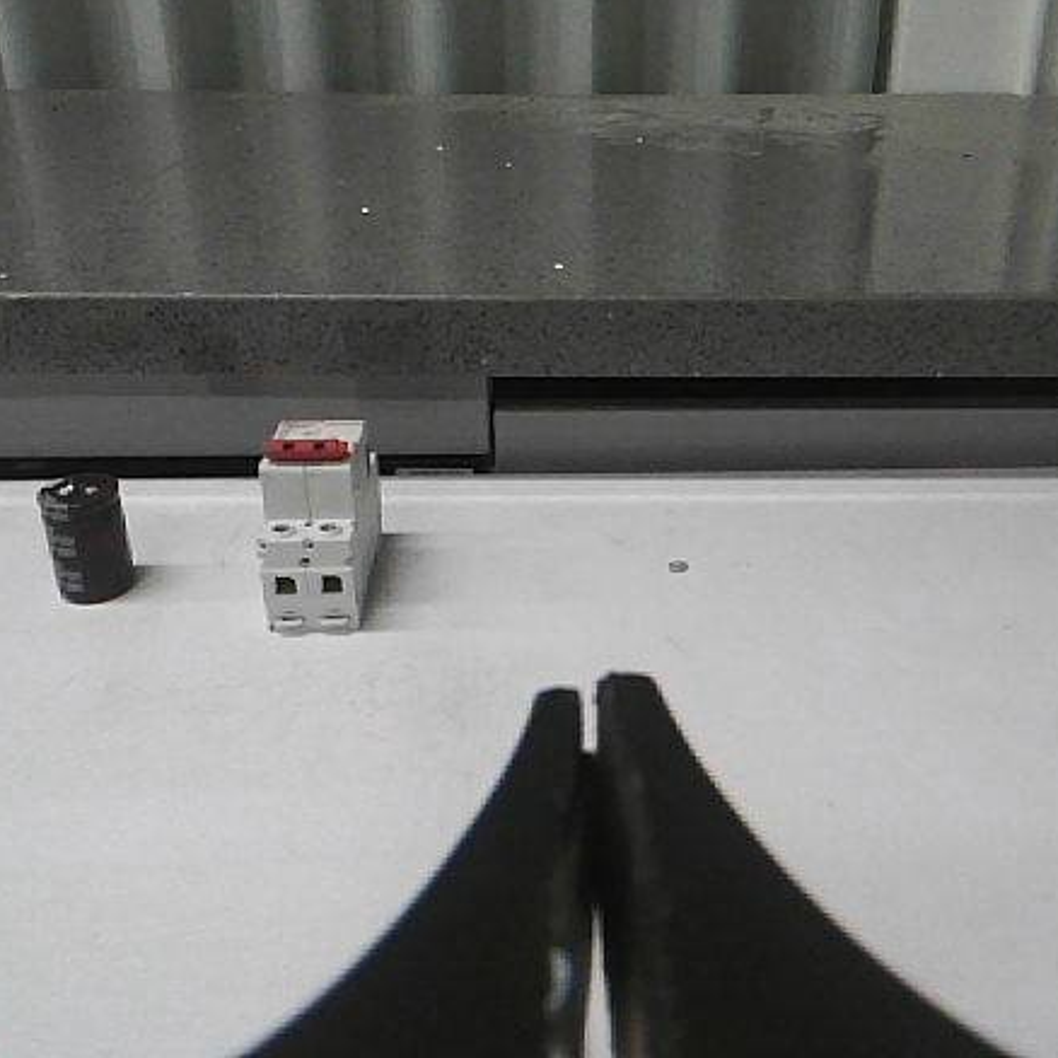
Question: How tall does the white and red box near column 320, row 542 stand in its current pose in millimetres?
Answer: 72 mm

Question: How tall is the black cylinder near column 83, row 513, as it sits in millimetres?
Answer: 46 mm

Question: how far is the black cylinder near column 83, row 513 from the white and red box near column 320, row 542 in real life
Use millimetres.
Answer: 100 mm

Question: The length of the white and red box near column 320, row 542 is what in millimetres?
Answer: 83 mm

